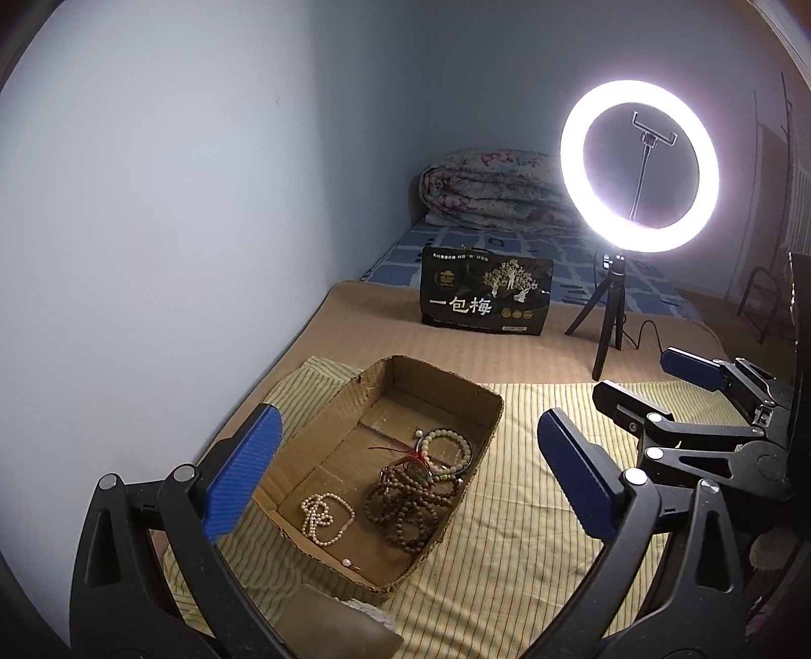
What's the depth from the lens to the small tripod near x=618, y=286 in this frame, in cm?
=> 41.2cm
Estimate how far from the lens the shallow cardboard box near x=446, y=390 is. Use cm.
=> 38.8cm
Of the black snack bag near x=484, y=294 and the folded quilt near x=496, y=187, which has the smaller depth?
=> the black snack bag
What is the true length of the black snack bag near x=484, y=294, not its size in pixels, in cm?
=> 23.7cm
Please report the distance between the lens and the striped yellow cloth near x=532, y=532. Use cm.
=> 24.8cm
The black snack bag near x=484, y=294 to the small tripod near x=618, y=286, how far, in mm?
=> 236mm
